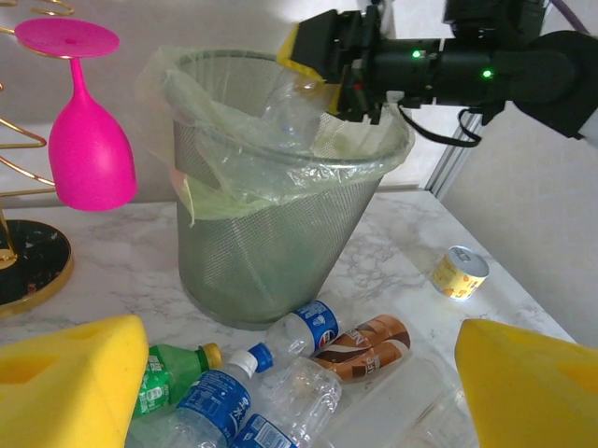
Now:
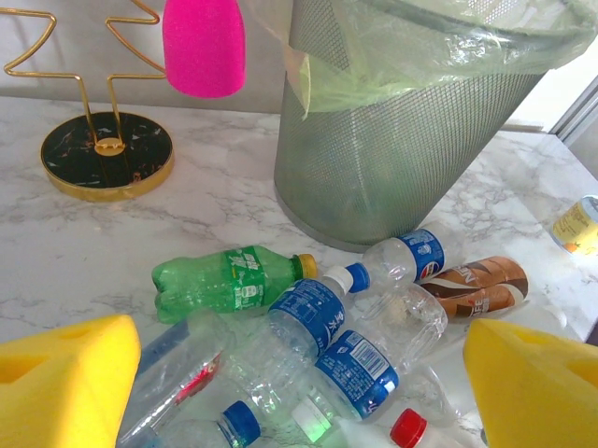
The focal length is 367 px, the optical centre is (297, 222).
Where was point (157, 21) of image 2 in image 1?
[43, 144]
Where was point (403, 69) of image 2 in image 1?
[262, 192]
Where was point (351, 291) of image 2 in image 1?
[258, 371]
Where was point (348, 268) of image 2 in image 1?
[251, 350]
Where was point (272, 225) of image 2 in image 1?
[179, 315]
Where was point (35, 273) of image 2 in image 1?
out of view
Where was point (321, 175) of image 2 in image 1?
[217, 270]
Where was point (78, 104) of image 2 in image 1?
out of view
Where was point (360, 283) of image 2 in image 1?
[264, 363]
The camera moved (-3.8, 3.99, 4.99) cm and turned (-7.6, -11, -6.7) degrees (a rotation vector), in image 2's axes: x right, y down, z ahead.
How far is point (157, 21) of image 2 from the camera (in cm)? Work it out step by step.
In image 1: (43, 144)
Lens distortion: small
Without the rotation = (43, 144) rotated by (7.6, 11, 6.7) degrees = (141, 78)
Parallax in y = 78 - 21 = 57 px
Pixels from centre = 78 - 222 = -144 px
Depth = (focal length * move down - pixels from centre * move ahead) / parallax = (367 * 3.99 - (-144) * 4.99) / 57 = (1464.33 - (-718.56)) / 57 = 2182.89 / 57 = 38.3 cm
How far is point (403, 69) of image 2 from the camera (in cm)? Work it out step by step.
In image 1: (262, 192)
Lens distortion: small
Without the rotation = (262, 192) rotated by (7.6, 11, 6.7) degrees = (339, 142)
Parallax in y = 142 - 69 = 73 px
Pixels from centre = 142 - 222 = -80 px
Depth = (focal length * move down - pixels from centre * move ahead) / parallax = (367 * 3.99 - (-80) * 4.99) / 73 = (1464.33 - (-399.2)) / 73 = 1863.53 / 73 = 25.5 cm
